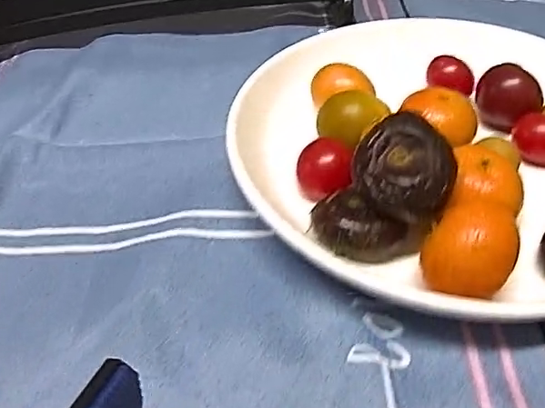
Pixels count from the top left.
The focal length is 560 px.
Measure the width of the orange at column 469, row 252 from the image. Roughly is fine.
0.04 meters.

Compute the norm of the vector from the orange at column 469, row 252 to the white plate at column 272, row 116. Roughly is fine.
0.15 meters.

Next: the orange at column 469, row 252 or the white plate at column 272, row 116, which is closer to the camera?
The orange.

